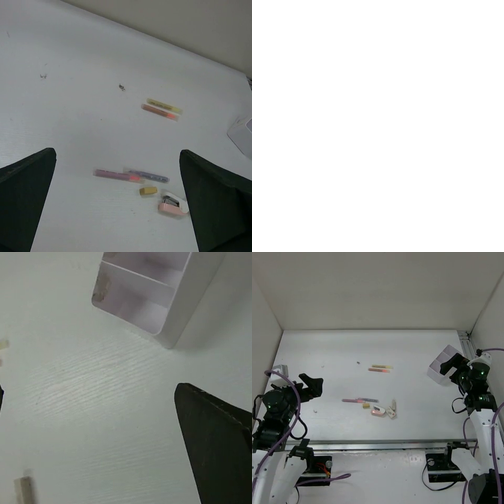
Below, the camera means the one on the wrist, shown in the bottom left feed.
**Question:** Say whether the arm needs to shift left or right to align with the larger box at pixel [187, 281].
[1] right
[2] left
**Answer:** 1

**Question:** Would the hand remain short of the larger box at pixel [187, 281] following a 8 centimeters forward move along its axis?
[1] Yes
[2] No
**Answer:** 1

